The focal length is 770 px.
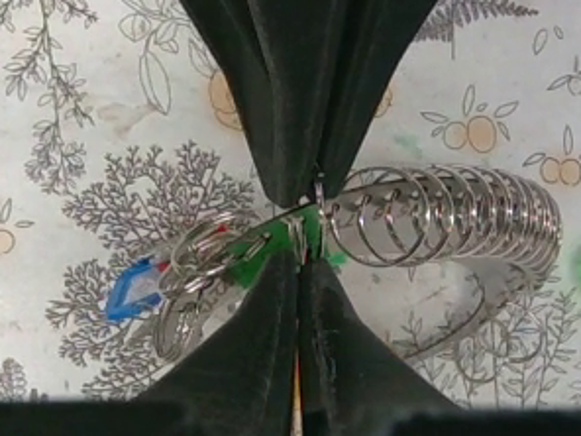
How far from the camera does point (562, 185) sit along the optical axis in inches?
10.61

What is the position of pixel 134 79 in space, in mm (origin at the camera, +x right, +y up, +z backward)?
(-49, 44, -240)

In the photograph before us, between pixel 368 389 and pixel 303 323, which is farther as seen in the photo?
pixel 303 323

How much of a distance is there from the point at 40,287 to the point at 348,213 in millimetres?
114

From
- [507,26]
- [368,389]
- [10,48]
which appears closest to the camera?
[368,389]

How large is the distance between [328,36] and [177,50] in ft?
0.45

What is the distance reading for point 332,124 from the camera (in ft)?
0.45

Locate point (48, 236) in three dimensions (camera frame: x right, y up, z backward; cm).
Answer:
(-7.4, -0.5, -23.6)

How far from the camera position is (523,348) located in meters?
0.27

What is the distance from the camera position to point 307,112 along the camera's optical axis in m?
0.13

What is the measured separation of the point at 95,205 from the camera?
0.782ft

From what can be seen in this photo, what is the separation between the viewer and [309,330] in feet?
0.35

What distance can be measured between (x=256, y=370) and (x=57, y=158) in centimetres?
16.4

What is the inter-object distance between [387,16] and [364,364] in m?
0.05

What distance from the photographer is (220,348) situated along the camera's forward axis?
9.8 centimetres

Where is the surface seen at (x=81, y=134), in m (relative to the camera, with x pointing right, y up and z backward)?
(-0.064, 0.026, -0.237)

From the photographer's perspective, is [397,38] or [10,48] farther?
[10,48]

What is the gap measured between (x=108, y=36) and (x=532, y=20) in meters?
0.15

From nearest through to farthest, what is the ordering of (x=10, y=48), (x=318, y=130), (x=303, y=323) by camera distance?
(x=303, y=323) < (x=318, y=130) < (x=10, y=48)

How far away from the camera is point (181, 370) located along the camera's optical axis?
0.299 ft

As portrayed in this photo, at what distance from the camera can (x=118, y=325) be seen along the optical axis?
0.788 feet

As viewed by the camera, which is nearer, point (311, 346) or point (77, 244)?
point (311, 346)
